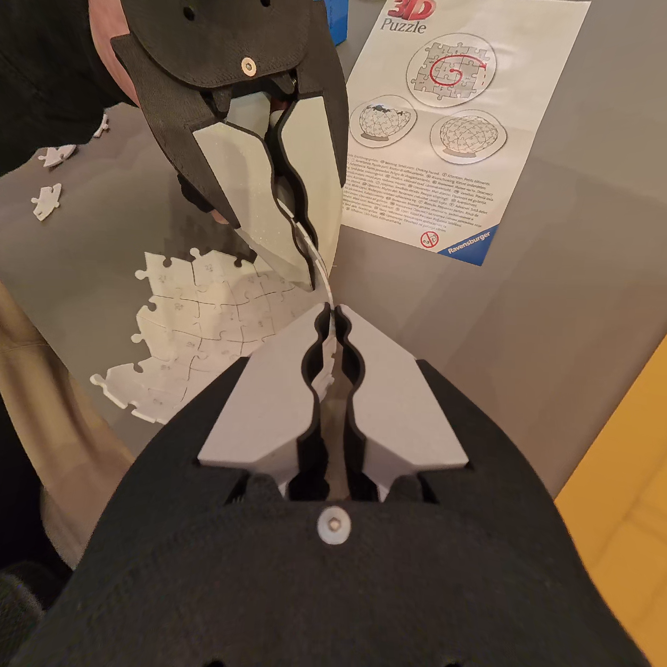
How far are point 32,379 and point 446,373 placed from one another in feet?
1.156

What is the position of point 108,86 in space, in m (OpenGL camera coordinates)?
(-0.126, 0.139, -0.157)

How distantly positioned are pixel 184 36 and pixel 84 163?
264 mm

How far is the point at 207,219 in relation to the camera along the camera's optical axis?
236 mm

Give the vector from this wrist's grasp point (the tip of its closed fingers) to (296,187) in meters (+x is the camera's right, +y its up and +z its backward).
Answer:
(-0.020, 0.063, 0.003)

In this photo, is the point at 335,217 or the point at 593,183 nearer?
the point at 335,217

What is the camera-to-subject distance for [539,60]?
19.9 centimetres

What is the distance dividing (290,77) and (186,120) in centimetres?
5.4

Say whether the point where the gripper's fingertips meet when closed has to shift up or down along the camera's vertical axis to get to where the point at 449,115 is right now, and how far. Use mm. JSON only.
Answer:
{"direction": "up", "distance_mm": 147}

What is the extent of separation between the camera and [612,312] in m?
0.165

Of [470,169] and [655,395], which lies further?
[470,169]

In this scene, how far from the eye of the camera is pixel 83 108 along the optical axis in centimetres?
17.3

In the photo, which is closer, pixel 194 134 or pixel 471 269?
pixel 194 134

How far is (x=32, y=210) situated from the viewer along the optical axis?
281mm

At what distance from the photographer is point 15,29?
136mm

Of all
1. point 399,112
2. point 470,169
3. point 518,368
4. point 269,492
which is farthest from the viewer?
point 399,112

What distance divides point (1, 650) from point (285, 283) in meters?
0.239

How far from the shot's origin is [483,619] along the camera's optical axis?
40mm

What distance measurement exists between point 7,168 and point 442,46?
0.332m

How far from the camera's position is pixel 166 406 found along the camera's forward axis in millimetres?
158

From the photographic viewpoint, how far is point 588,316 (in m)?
0.167

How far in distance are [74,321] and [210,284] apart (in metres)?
0.153

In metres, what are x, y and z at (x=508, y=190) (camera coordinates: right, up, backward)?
(0.117, 0.096, -0.187)

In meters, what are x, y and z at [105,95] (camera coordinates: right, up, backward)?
(-0.137, 0.143, -0.168)

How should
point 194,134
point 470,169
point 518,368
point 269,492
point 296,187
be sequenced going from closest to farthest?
point 269,492
point 194,134
point 296,187
point 518,368
point 470,169

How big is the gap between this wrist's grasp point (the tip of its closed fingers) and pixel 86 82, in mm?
190

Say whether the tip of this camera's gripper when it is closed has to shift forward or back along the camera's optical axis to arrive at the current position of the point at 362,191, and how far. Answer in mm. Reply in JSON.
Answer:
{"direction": "forward", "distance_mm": 59}
